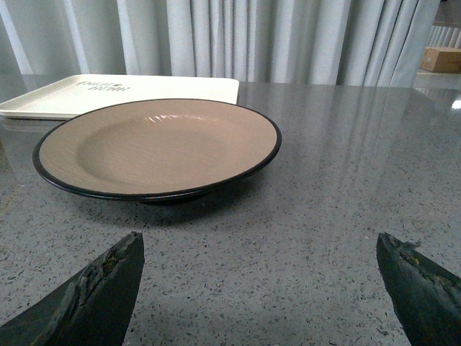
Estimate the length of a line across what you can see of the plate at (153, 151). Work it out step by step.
Actual size ≈ 20.5 cm
Edges: (34, 164), (281, 136)
Apparent size = √((281 - 34)² + (164 - 136)²) = 249 px
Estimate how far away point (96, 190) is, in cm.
18.8
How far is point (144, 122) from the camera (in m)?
0.341
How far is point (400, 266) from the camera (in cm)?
8.6
